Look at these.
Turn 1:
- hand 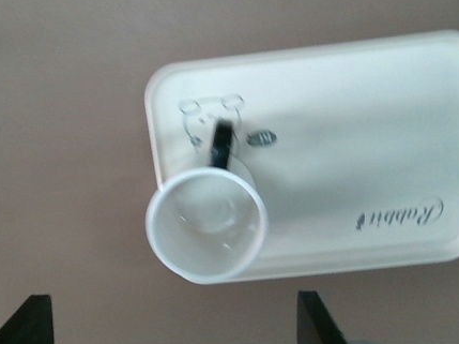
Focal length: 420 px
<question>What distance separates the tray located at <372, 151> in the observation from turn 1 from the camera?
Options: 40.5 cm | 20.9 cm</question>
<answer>40.5 cm</answer>
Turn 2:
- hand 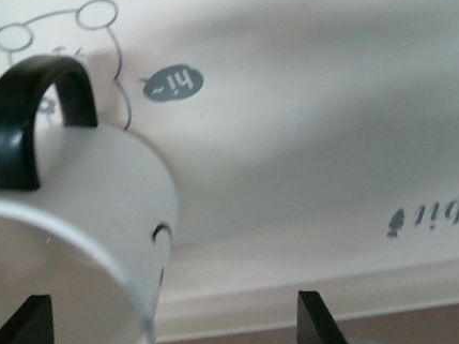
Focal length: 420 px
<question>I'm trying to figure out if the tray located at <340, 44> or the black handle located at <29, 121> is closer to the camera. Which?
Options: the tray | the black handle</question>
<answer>the black handle</answer>
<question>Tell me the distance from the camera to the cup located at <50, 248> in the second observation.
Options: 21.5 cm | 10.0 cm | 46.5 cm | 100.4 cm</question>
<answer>21.5 cm</answer>
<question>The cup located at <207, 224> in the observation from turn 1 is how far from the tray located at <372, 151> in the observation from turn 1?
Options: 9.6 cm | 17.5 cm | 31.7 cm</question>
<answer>17.5 cm</answer>
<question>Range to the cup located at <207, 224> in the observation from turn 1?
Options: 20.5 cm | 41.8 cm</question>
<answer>41.8 cm</answer>
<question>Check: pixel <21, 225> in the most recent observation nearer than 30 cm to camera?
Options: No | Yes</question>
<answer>Yes</answer>
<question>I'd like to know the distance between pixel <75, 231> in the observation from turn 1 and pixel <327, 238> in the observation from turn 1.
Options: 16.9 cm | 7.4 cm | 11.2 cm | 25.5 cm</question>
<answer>25.5 cm</answer>
